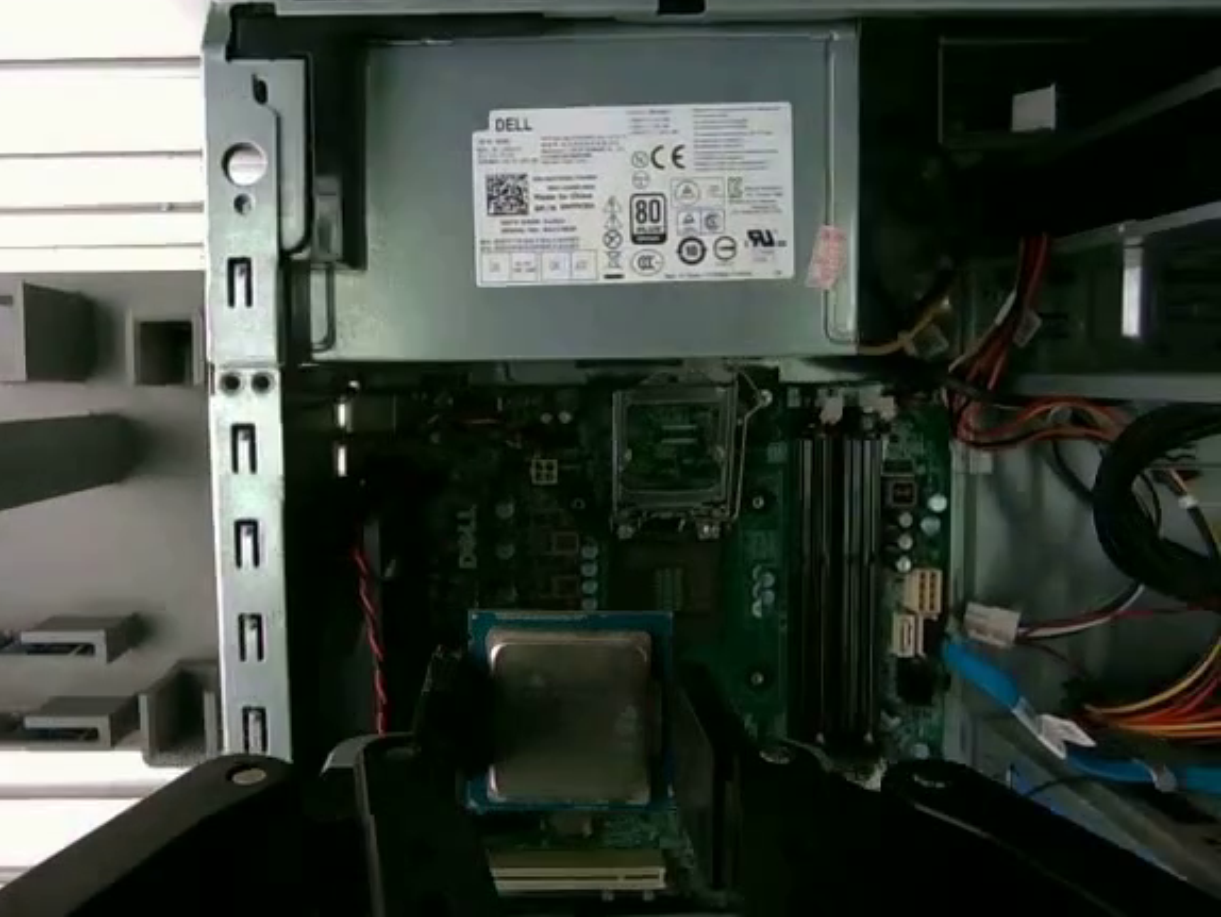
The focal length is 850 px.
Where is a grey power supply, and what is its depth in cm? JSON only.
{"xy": [605, 192], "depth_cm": 20.5}
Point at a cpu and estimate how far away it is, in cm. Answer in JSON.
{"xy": [571, 713], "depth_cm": 15.3}
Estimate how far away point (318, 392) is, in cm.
22.3
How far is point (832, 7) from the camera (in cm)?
19.4
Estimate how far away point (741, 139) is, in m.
0.204
